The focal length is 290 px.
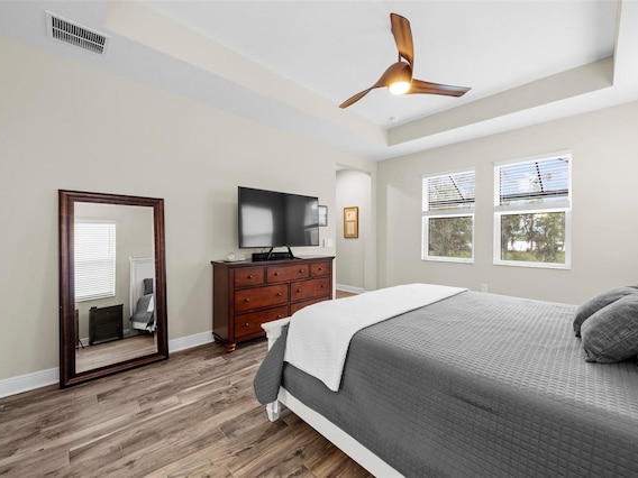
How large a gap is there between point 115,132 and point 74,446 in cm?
240

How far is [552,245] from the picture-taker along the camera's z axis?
11.7ft

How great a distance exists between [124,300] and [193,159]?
5.02 ft

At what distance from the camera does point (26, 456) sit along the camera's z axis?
1640 mm

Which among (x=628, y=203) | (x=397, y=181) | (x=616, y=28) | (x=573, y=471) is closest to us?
(x=573, y=471)

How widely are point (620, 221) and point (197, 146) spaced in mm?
4718

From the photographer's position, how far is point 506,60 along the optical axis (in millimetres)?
2776

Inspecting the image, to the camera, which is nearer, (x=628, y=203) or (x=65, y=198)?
(x=65, y=198)

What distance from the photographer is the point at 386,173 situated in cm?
529

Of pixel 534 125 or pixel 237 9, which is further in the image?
pixel 534 125

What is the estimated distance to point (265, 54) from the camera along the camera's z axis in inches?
110

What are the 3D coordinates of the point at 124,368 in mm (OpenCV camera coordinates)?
(-1666, 1116, 2571)

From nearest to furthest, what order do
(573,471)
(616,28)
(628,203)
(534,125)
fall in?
(573,471) < (616,28) < (628,203) < (534,125)

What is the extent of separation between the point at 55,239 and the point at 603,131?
5530 mm

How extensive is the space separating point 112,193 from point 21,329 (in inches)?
48.4

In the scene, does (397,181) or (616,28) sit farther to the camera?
(397,181)

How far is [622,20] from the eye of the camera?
1.89 metres

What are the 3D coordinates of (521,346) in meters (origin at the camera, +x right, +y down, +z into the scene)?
(0.97, 0.51, 1.34)

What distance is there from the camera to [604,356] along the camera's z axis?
112 cm

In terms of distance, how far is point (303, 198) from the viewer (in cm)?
384

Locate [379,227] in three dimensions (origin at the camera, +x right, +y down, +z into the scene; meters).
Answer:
(1.15, -0.22, 5.45)

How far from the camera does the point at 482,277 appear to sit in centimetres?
411

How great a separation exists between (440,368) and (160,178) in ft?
9.69
